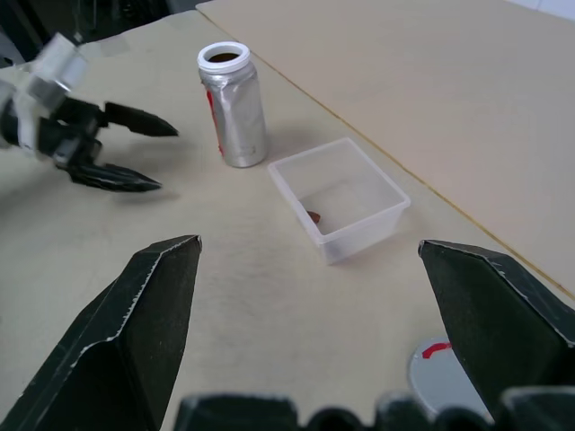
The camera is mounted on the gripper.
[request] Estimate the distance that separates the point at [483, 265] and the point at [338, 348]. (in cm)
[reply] About 18 cm.
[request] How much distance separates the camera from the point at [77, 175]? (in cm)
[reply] About 32 cm.
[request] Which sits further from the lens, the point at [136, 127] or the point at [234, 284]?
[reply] The point at [136, 127].
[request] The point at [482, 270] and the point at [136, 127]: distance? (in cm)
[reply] About 37 cm.
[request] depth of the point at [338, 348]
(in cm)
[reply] About 24 cm.
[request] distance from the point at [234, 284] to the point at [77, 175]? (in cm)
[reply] About 18 cm.
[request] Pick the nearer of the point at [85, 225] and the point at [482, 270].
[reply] The point at [482, 270].
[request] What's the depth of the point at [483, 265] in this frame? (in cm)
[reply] About 7 cm.
